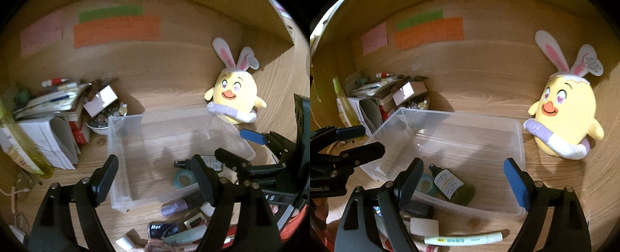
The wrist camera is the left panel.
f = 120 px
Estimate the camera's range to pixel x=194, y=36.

About 25 centimeters.

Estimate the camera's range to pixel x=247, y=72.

About 26 centimeters.

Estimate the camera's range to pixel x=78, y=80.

About 22 centimeters.

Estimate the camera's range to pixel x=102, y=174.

About 8 centimeters.

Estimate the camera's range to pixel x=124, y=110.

About 27 centimeters.

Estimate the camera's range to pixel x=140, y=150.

About 26 centimeters.

